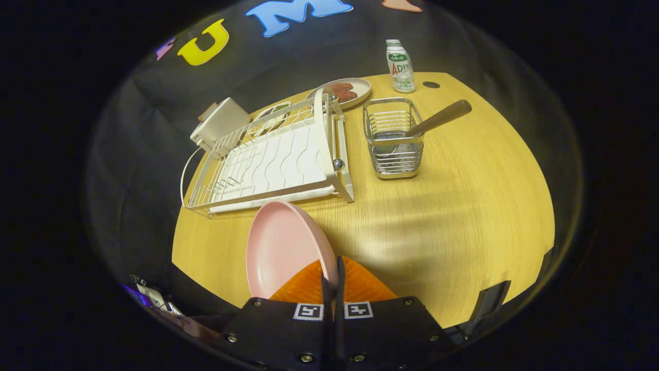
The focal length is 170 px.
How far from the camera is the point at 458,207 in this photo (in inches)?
7.46

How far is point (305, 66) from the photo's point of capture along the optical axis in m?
0.47

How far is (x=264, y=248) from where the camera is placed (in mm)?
227

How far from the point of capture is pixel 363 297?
0.08 m

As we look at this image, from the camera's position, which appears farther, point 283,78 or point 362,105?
point 283,78

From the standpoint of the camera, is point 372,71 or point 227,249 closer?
point 227,249

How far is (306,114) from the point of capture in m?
0.45

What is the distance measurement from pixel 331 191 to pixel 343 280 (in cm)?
17.7

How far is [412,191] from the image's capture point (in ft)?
0.76

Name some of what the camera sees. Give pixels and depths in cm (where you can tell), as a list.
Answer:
- spoon (437,120)
- pink plate (280,247)
- wire basket (394,138)
- worktop (463,205): 18.8 cm
- empty dish rack (272,160): 37.8 cm
- bottle (400,66)

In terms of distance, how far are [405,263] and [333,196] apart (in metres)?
0.16

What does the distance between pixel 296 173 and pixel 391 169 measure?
0.18 meters

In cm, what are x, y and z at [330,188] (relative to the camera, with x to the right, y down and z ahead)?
(-0.6, -0.6, 25.7)

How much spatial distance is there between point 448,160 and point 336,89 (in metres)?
0.41

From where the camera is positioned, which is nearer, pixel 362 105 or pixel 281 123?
pixel 362 105

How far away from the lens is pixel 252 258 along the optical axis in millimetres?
223

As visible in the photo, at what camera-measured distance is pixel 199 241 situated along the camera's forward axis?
35.2 centimetres

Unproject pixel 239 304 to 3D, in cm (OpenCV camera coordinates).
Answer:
(-18.6, 25.1, 21.7)
